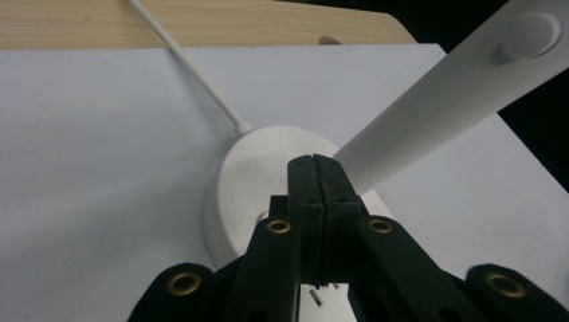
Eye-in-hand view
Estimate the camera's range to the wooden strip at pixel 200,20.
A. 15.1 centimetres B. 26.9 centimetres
B
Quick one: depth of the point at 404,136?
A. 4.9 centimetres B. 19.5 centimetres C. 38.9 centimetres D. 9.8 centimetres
D
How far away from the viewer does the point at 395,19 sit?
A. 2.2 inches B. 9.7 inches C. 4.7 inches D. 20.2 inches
D
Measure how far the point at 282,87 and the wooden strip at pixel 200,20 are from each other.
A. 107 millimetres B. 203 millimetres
A
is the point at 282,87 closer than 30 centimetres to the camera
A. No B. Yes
B
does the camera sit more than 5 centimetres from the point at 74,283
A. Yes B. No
A
